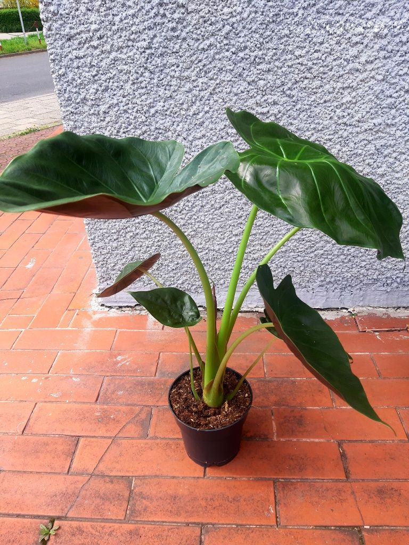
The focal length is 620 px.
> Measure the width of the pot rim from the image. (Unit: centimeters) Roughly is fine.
14
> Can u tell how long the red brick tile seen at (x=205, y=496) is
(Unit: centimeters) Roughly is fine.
25
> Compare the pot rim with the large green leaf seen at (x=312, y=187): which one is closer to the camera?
large green leaf
